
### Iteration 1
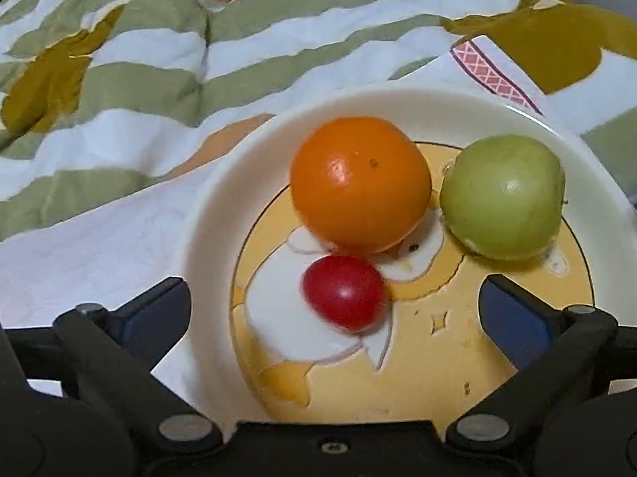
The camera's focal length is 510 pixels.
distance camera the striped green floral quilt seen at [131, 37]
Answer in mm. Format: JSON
{"value_mm": 554}
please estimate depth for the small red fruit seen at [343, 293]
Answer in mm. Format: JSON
{"value_mm": 191}
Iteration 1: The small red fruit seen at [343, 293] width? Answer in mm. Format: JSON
{"value_mm": 34}

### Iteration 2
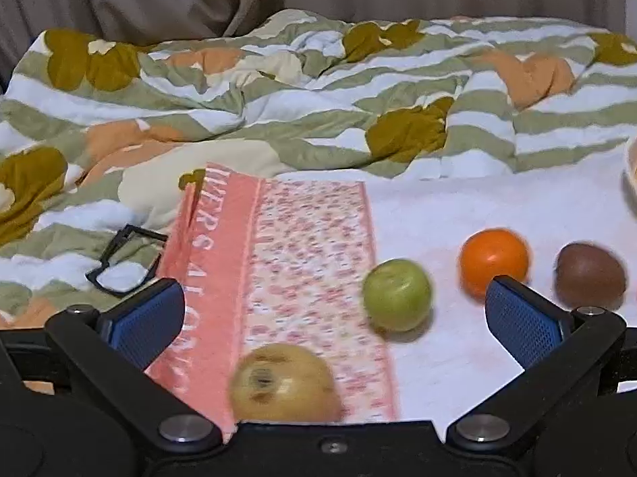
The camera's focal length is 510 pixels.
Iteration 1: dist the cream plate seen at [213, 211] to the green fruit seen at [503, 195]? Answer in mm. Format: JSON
{"value_mm": 120}
